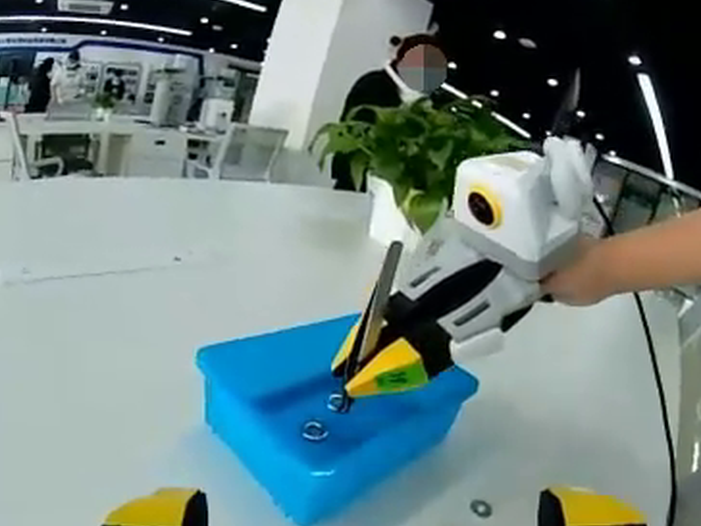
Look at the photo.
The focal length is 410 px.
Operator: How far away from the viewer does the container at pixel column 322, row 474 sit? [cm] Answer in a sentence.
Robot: Along the camera's viewing axis, the container at pixel column 322, row 474 is 17cm out.
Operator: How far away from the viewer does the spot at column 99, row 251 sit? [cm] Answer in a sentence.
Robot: Along the camera's viewing axis, the spot at column 99, row 251 is 46cm out.
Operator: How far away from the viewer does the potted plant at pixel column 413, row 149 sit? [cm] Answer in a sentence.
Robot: Along the camera's viewing axis, the potted plant at pixel column 413, row 149 is 71cm out.
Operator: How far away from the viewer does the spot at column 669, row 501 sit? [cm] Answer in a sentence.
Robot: Along the camera's viewing axis, the spot at column 669, row 501 is 23cm out.
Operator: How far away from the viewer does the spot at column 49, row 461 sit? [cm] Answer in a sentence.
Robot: Along the camera's viewing axis, the spot at column 49, row 461 is 17cm out.
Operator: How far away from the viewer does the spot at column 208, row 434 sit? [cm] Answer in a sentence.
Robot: Along the camera's viewing axis, the spot at column 208, row 434 is 23cm out.
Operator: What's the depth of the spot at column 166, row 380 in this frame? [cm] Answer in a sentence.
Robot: Relative to the camera, the spot at column 166, row 380 sits at a depth of 27cm.
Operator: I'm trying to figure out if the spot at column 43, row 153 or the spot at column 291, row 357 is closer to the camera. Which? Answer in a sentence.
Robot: From the camera's viewpoint, the closer of the spot at column 43, row 153 and the spot at column 291, row 357 is the spot at column 291, row 357.
